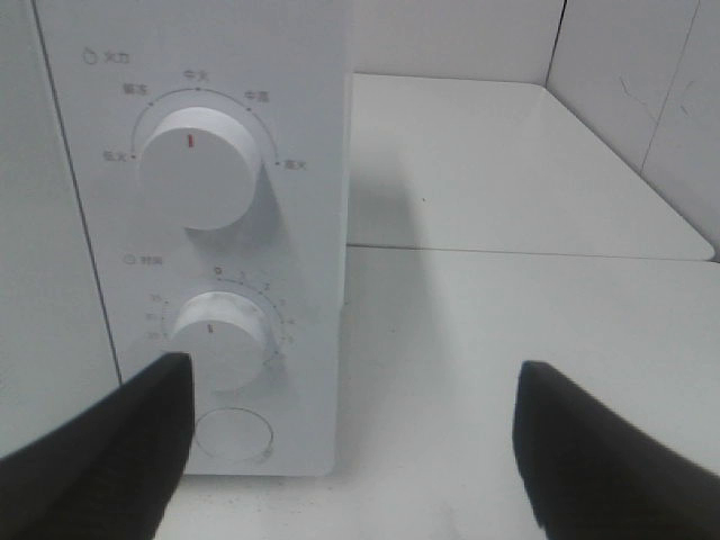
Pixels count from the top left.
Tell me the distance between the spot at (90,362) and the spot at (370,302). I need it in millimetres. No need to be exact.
225 mm or so.
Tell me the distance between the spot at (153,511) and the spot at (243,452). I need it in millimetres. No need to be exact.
160 mm or so.
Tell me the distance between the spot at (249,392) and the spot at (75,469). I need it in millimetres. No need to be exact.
164 mm or so.
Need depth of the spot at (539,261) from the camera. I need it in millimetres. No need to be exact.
Looks like 488 mm.
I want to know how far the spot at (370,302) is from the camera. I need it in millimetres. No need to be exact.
It's about 415 mm away.
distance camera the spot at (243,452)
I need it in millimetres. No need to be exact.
I'd say 251 mm.
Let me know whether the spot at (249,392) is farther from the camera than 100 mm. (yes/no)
yes
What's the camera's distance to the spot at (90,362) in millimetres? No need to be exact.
The spot at (90,362) sits about 221 mm away.
